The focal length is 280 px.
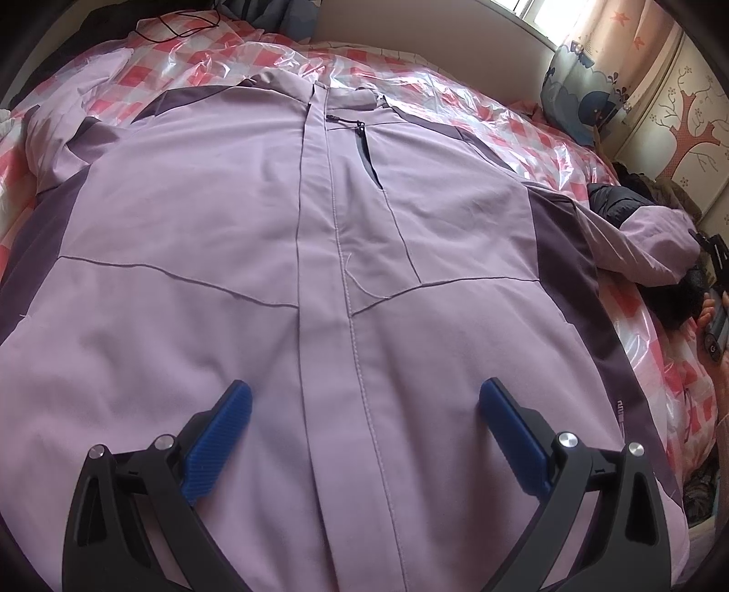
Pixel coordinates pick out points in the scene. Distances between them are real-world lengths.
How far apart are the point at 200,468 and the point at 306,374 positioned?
0.063 m

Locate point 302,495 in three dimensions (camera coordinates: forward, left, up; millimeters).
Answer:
(86, 24, -72)

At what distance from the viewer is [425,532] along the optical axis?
0.084 m

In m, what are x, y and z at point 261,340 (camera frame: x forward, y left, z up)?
(0.120, 0.047, -0.016)

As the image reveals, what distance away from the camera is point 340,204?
0.195 m

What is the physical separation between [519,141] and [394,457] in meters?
0.745

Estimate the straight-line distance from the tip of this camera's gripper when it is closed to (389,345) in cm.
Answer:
1.9

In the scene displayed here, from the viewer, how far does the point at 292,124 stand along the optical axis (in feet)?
0.839

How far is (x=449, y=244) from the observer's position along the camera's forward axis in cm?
18.9

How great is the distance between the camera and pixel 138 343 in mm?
94

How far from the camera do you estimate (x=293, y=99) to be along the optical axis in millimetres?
280

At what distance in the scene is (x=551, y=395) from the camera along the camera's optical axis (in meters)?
0.127

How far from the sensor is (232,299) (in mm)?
126

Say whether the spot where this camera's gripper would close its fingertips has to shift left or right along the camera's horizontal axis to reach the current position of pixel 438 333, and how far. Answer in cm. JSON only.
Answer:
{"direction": "right", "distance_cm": 3.7}

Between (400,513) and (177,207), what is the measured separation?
0.209 metres

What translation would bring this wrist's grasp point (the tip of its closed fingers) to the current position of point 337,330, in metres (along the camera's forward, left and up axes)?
(0.002, 0.013, 0.022)

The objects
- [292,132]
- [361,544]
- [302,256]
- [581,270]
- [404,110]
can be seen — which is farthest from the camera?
[404,110]

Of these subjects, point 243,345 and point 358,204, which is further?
point 358,204

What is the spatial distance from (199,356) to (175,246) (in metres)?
0.070

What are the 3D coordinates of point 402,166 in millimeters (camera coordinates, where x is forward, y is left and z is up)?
(246, -35, 133)

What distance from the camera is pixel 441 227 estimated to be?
20.0cm

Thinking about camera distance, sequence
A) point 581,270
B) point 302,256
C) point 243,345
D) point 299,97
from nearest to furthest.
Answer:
point 243,345
point 302,256
point 581,270
point 299,97

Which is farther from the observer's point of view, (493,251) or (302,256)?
(493,251)

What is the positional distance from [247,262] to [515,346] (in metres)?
0.154

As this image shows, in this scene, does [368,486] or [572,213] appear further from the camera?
[572,213]

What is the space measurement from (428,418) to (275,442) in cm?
6.5

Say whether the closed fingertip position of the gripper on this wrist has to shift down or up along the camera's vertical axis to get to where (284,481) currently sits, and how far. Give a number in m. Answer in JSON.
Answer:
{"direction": "down", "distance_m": 0.033}
